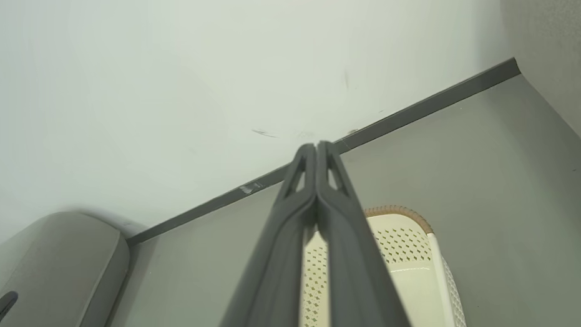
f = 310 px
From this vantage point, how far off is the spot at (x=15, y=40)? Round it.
approx. 62 centimetres

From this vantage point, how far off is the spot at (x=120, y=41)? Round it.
approx. 61 centimetres

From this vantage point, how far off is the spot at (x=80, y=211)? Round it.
approx. 114 centimetres

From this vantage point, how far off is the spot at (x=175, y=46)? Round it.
approx. 60 centimetres

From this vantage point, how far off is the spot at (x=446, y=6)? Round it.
approx. 50 centimetres

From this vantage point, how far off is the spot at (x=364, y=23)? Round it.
approx. 53 centimetres

